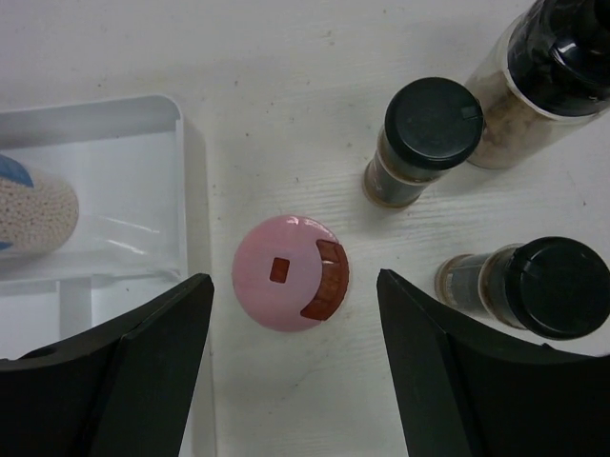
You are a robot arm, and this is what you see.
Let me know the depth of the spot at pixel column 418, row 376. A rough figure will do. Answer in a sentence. Seen from the camera, the spot at pixel column 418, row 376 lies at a depth of 9 cm.
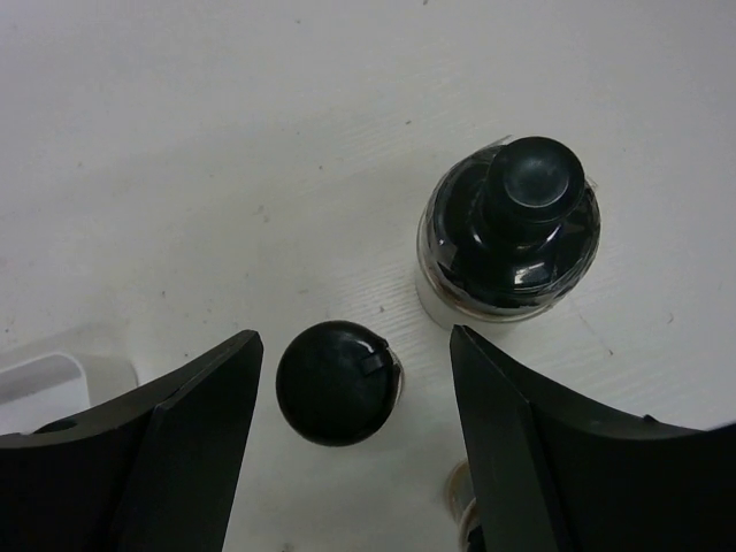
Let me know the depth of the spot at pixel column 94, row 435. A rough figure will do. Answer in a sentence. Seen from the camera, the spot at pixel column 94, row 435 lies at a depth of 7 cm.
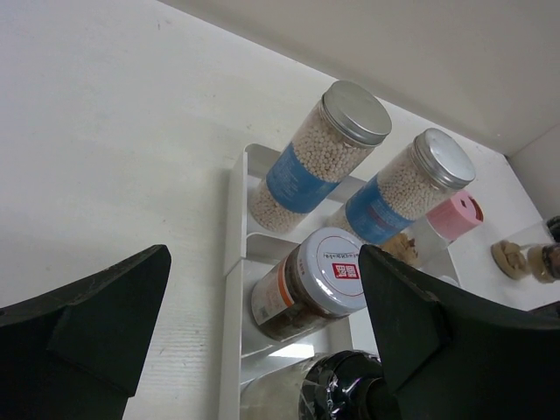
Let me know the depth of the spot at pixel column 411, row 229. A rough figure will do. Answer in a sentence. Seen from the camera, the spot at pixel column 411, row 229 lies at a depth of 37 cm.
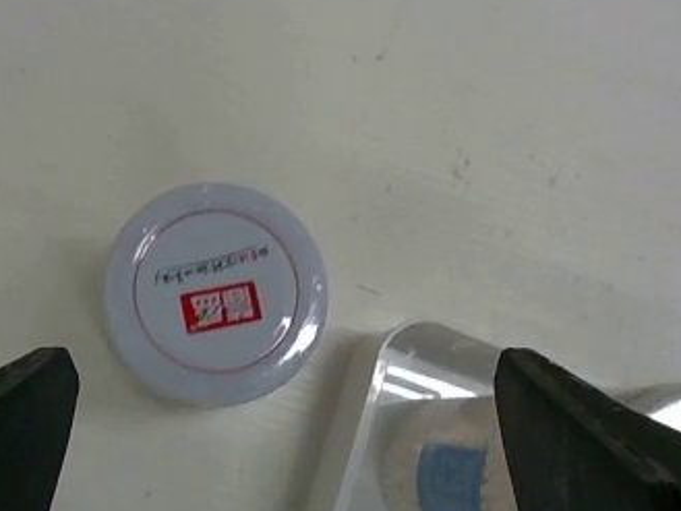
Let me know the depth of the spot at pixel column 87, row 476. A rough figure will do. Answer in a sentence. Seen from the camera, the spot at pixel column 87, row 476 lies at a depth of 28 cm.
